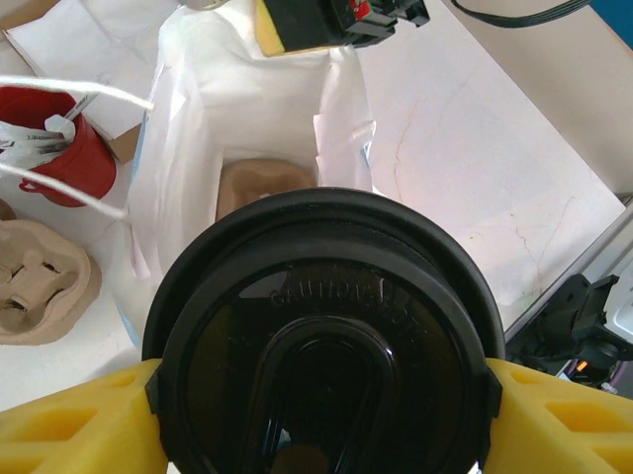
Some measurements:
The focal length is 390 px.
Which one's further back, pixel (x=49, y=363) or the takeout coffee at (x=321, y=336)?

Pixel (x=49, y=363) is farther.

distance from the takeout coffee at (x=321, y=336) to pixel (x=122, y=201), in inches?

I get 18.7 in.

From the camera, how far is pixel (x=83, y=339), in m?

0.435 m from the camera.

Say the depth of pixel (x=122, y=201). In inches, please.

Estimated at 19.1 in.

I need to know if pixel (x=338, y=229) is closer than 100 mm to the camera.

yes

